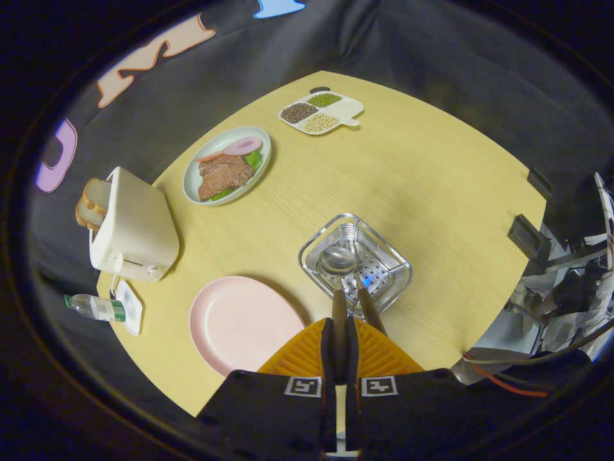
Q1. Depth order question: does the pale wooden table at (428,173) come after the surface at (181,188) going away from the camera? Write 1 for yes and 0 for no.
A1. 0

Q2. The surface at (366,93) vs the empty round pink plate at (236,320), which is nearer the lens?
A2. empty round pink plate at (236,320)

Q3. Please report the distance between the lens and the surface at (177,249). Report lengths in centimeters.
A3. 33.1

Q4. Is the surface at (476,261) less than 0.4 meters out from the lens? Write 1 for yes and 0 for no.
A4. 1

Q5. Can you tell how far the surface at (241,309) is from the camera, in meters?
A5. 0.287

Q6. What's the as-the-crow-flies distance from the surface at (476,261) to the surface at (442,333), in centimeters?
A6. 14.2

